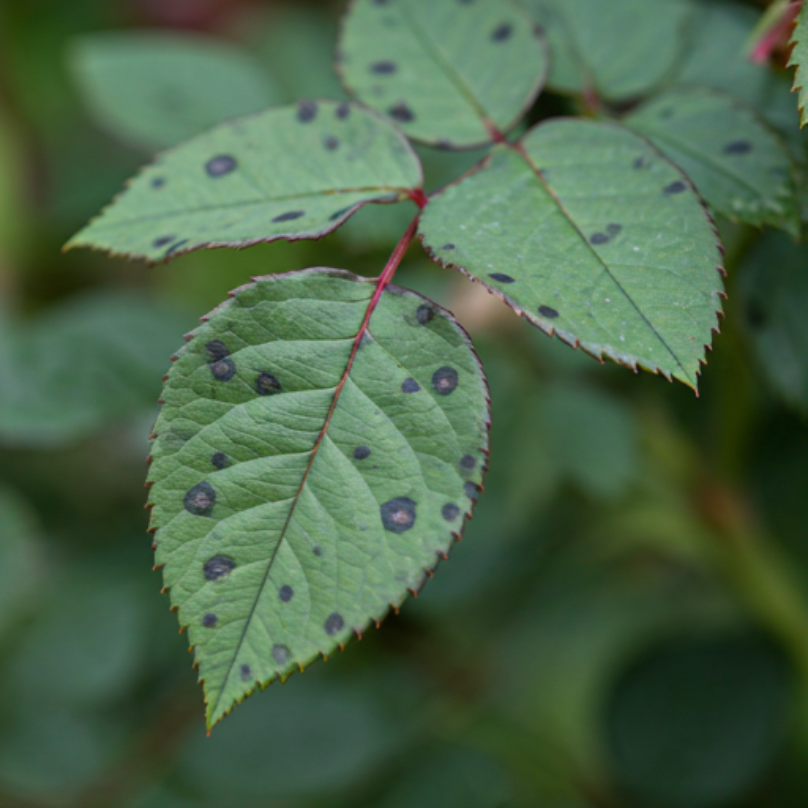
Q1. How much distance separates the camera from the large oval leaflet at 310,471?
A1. Somewhere near 13.1 cm.

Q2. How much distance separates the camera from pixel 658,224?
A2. Somewhere near 13.6 cm.

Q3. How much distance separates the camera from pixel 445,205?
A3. Somewhere near 14.1 cm.

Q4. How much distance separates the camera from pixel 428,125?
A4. Somewhere near 15.9 cm.

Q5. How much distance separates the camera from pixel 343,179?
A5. Somewhere near 14.7 cm.

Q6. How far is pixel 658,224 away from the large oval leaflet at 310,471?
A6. Around 4.9 cm.

